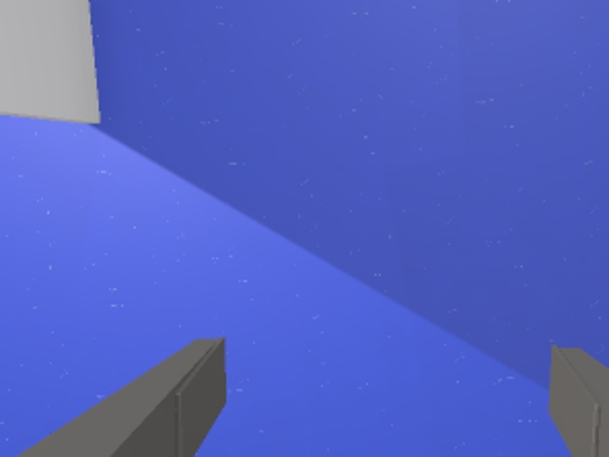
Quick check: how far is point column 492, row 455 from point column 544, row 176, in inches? 16.3 inches.
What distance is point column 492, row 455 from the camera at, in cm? 91.8 centimetres.
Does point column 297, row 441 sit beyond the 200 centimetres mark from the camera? Nope.
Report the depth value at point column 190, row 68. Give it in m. 0.943 metres.
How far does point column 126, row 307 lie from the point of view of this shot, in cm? 100.2 centimetres.
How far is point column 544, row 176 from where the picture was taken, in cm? 86.0 centimetres.
